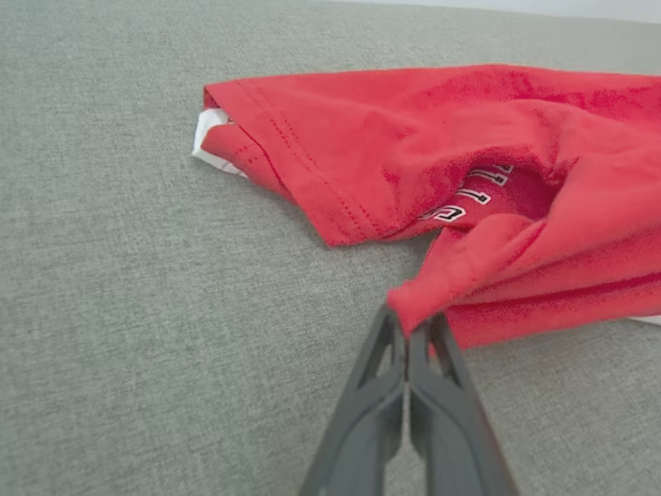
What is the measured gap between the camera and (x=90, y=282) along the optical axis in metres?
0.156

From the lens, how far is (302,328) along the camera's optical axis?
156mm

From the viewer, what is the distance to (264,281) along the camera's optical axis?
165 millimetres

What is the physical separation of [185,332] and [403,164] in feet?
0.307

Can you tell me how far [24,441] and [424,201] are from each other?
0.441ft

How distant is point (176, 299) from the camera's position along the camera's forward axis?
6.16 inches

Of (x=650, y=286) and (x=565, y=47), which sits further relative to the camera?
(x=565, y=47)

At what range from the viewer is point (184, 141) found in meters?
0.202

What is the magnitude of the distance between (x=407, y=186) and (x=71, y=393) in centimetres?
12.0

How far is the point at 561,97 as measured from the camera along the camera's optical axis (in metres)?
0.216

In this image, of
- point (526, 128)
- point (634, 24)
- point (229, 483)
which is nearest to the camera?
point (229, 483)

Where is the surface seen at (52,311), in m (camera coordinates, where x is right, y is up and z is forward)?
(-0.078, -0.018, 0.149)

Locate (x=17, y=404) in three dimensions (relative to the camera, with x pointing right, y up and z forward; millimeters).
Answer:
(-78, -40, 132)

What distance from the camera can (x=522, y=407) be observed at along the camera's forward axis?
0.153m

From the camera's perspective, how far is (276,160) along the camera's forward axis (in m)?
0.187

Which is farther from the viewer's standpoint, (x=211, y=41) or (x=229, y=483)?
(x=211, y=41)

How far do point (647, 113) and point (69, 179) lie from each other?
238 millimetres

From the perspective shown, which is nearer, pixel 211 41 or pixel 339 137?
pixel 339 137

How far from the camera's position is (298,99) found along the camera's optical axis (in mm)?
203

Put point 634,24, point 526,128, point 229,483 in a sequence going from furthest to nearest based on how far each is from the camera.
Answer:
point 634,24 → point 526,128 → point 229,483

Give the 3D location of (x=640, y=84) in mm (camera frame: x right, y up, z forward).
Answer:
(144, 77, 215)

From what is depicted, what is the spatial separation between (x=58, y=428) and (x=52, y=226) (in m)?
0.066

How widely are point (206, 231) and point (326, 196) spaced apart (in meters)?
0.043
